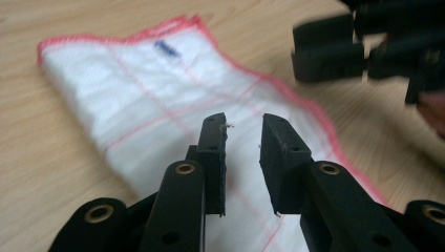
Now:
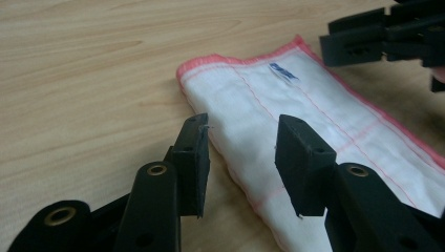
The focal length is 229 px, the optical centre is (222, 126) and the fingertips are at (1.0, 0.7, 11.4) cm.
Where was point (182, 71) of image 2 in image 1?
[44, 48]
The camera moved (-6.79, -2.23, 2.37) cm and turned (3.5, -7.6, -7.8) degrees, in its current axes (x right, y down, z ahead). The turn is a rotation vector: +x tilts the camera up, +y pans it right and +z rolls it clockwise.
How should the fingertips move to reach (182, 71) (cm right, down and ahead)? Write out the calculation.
Match in image 1: (44, 48)
Lens distortion: small
Corrected for the turn = (44, 48) rotated by (-3.5, 7.6, 7.8) degrees = (101, 50)
Parallax in x = 101 - 182 = -81 px
Pixels from centre = 101 - 222 = -121 px
Depth = (focal length · move right - pixels from centre · move ahead) / parallax = (229 · (-6.79) - (-121) · 2.37) / (-81) = (-1554.91 - (-286.77)) / (-81) = -1268.14 / (-81) = 15.7 cm
Right of the camera = (x - centre x) · depth / focal length = (182 - 222) · 15.7 / 229 = -2.7 cm
Down from the camera = (y - centre y) · depth / focal length = (71 - 126) · 15.7 / 229 = -3.8 cm
Offset = (right, down, depth) - fingertips = (-2.7, -3.8, 15.7) - (1.0, 0.7, 11.4) = (-3.7, -4.5, 4.3) cm
Between the fingers? no
